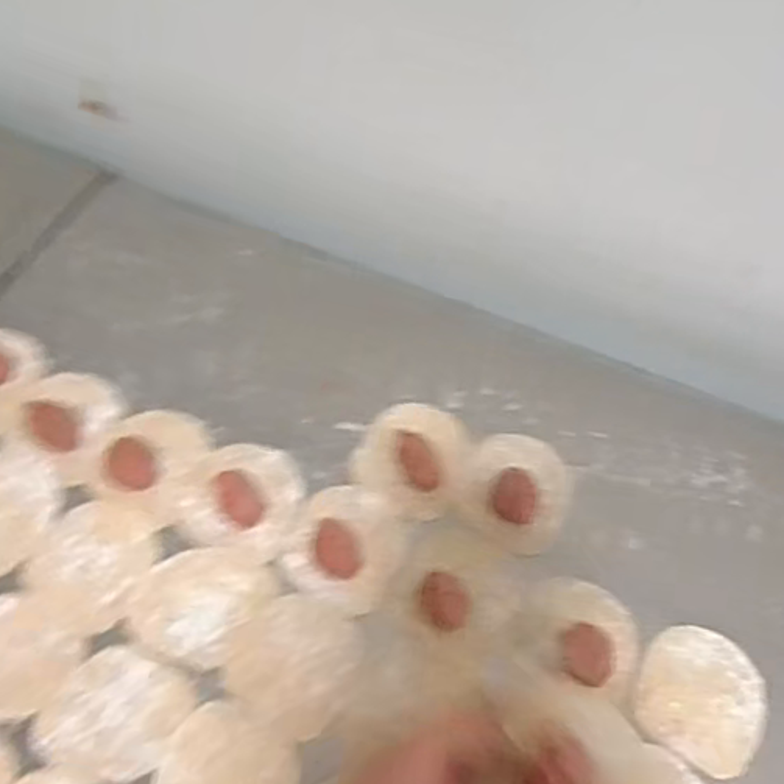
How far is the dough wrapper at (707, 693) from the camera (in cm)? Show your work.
Opposite edges: (642, 656), (764, 737)
Real size ≈ 8.8 cm
Size in pixels = sqrt((764 - 642)^2 + (737 - 656)^2) = 146 px
Focal length ≈ 940 px
Distance from the camera = focal length * real size / size in pixels = 940 * 8.8 / 146 = 56.7 cm
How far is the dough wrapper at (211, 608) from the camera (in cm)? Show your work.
Opposite edges: (237, 549), (155, 653)
Real size ≈ 8.4 cm
Size in pixels = sqrt((237 - 155)^2 + (653 - 549)^2) = 132 px
Distance from the camera = focal length * real size / size in pixels = 940 * 8.4 / 132 = 59.8 cm
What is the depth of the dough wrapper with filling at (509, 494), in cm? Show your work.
Opposite edges: (516, 433), (517, 553)
Real size ≈ 8.0 cm
Size in pixels = sqrt((517 - 516)^2 + (553 - 433)^2) = 120 px
Distance from the camera = focal length * real size / size in pixels = 940 * 8.0 / 120 = 62.7 cm
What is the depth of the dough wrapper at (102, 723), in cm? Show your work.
Opposite edges: (153, 658), (76, 771)
Real size ≈ 8.0 cm
Size in pixels = sqrt((153 - 76)^2 + (771 - 658)^2) = 137 px
Distance from the camera = focal length * real size / size in pixels = 940 * 8.0 / 137 = 54.9 cm
